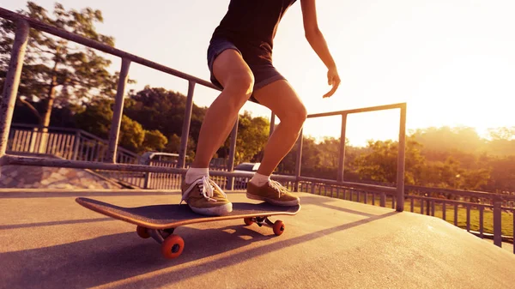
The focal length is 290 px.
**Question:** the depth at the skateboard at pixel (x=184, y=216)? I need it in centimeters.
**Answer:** That's 97.4 centimeters.

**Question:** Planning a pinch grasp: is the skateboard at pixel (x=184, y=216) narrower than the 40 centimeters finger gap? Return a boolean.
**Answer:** true

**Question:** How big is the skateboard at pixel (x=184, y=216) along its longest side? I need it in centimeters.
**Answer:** It's 71.5 centimeters long.

